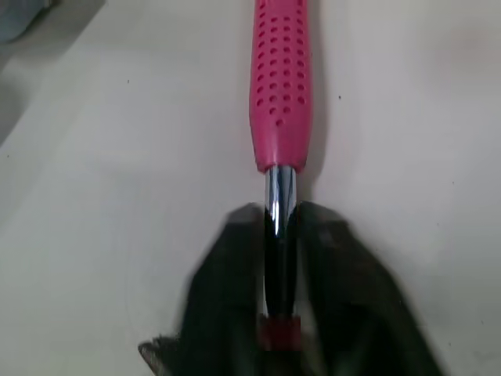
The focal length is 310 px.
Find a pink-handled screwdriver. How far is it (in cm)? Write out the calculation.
Pixel: (280, 82)
Endpoints: (256, 160), (305, 160)
Span in the image = 305 - 256 = 49 px
True span ≈ 1.6 cm
Depth = focal length × true span / span in the image = 310 × 1.6 / 49 = 10.1 cm
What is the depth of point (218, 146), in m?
0.110
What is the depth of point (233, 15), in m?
0.128
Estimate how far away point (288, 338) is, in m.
0.085
